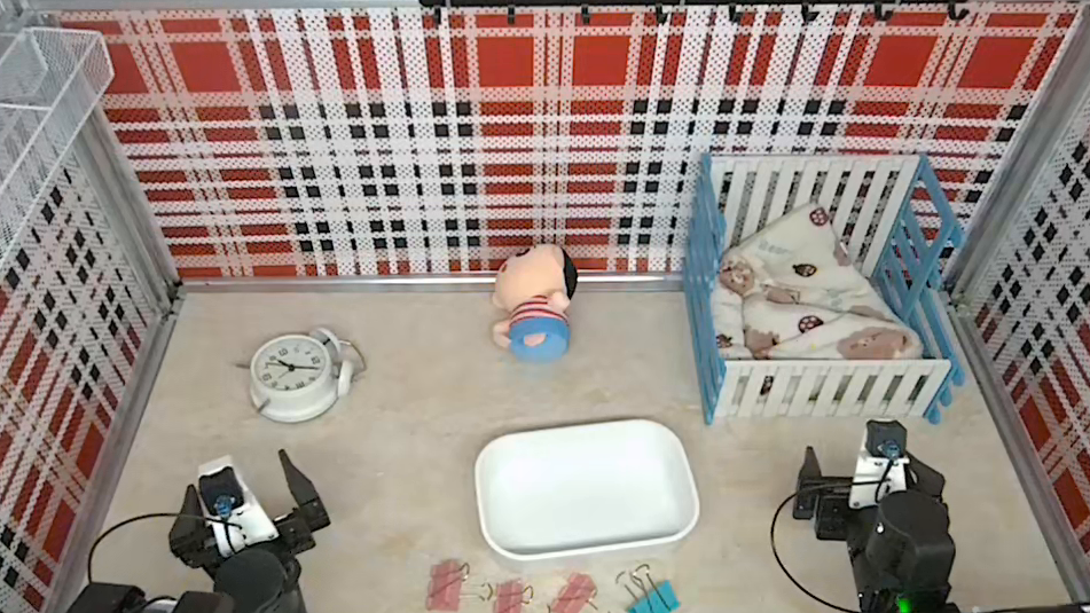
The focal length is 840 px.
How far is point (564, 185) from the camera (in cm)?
118.2
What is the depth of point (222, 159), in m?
1.130
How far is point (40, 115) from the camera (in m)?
0.796
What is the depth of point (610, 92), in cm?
105.5
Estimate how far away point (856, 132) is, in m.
1.096
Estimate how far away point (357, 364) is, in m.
1.110
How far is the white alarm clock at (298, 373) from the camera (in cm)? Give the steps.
Endpoints: (259, 412), (337, 334)
True span ≈ 14.3 cm
Span in the image = √((337 - 259)² + (412 - 334)²) = 110 px
Distance from the camera = focal length · true span / span in the image = 840 · 14.3 / 110 = 109.2 cm
